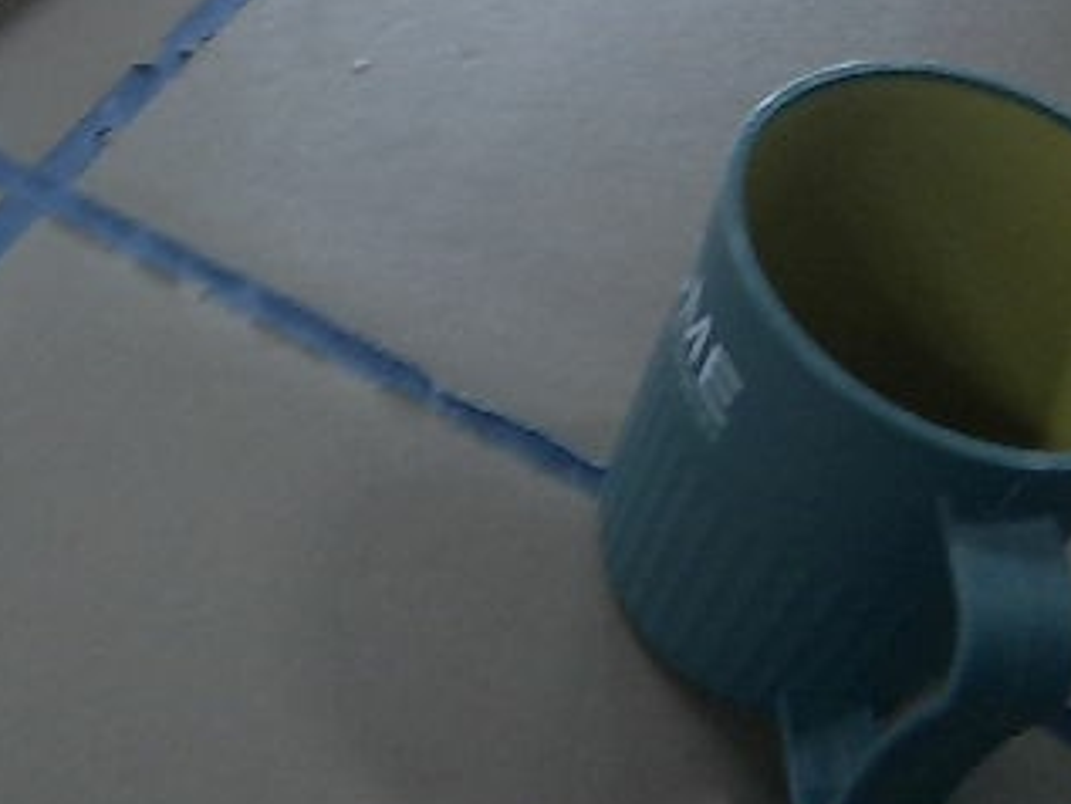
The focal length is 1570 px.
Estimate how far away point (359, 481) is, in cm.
31.8
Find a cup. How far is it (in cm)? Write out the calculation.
Pixel: (944, 322)
Edge pixels: (762, 711), (1052, 104)
Apparent span = √((1052 − 762)² + (711 − 104)²) = 673 px
True span ≈ 12.1 cm
Distance from the camera = focal length × true span ÷ apparent span = 1570 × 12.1 ÷ 673 = 28.2 cm
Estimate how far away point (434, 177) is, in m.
0.377
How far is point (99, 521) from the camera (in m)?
0.303
